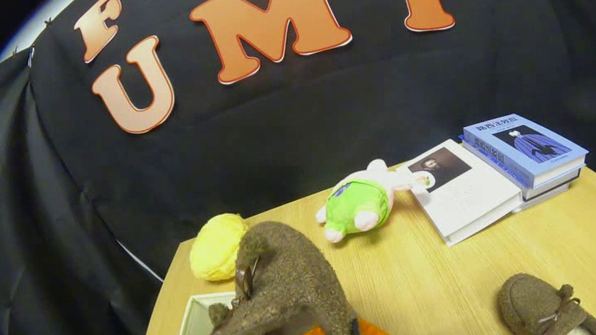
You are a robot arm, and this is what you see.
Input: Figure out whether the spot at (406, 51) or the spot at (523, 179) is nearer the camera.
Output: That would be the spot at (523, 179).
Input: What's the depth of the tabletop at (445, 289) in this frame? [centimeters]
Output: It's 30.9cm away.
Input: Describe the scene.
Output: A light wooden table stands in front of a black cloth backdrop with large orange letters on it. On the table are a plush toy in green, a yellow rounded object, some books and a brown fuzzy shoe-like item. Another brown fuzzy item is in the foreground, above a pale container.
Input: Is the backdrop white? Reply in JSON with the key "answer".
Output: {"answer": "no"}
